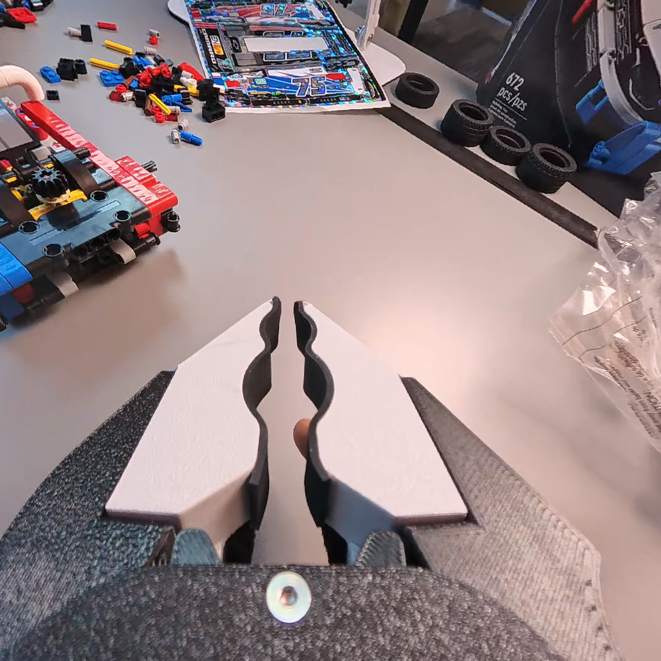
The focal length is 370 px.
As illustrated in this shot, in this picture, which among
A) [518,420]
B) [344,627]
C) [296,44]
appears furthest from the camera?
[296,44]

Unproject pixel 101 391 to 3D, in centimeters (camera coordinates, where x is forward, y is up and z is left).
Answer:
(15.9, -2.8, 10.7)

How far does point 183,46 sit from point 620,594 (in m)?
0.498

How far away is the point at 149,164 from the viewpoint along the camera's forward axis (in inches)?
7.05

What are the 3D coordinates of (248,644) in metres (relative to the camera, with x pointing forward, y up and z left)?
(0.043, -0.038, 0.010)

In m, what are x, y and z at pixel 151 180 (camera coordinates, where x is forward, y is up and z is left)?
(0.173, 0.073, 0.088)

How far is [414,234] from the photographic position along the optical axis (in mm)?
283

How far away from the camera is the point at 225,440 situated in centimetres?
7.5

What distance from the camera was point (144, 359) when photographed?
6.82 inches

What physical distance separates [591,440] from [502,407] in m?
0.054

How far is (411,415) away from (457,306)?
0.183m

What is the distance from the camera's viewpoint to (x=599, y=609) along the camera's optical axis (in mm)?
175

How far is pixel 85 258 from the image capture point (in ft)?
0.563

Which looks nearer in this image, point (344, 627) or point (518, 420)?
point (344, 627)

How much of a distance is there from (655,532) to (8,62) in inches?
20.32

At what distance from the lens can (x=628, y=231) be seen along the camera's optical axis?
0.959 feet

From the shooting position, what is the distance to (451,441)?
0.080m

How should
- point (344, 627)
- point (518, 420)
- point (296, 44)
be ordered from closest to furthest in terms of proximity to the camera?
point (344, 627) < point (518, 420) < point (296, 44)

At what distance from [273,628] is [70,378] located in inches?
6.32

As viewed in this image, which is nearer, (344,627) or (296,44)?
(344,627)

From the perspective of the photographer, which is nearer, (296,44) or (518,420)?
(518,420)

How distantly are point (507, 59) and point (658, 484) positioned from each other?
38.4 cm

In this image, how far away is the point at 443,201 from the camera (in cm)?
31.6
